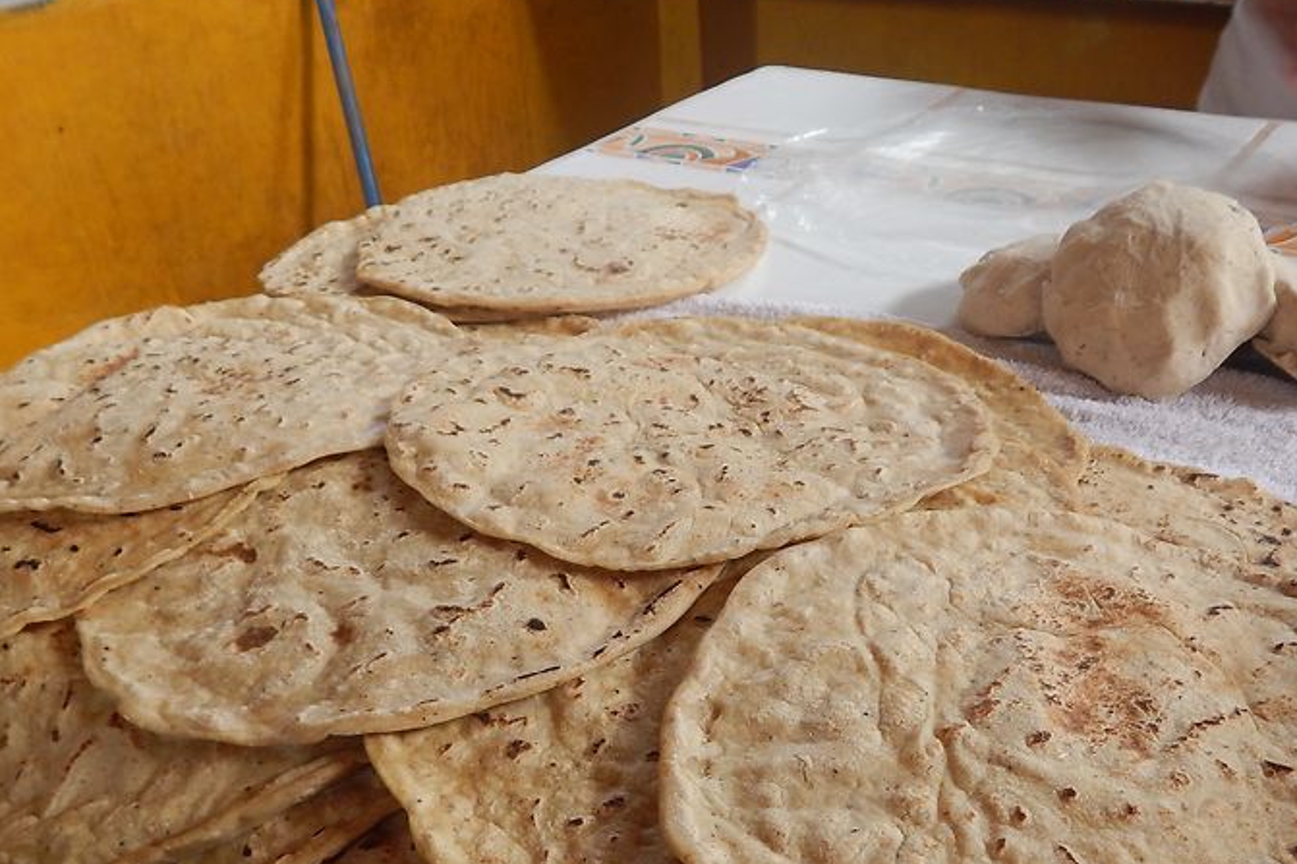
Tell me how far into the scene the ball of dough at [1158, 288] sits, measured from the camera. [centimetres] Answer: 69.0
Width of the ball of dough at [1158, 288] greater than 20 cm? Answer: no
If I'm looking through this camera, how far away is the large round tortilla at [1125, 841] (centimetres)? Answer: 45.3
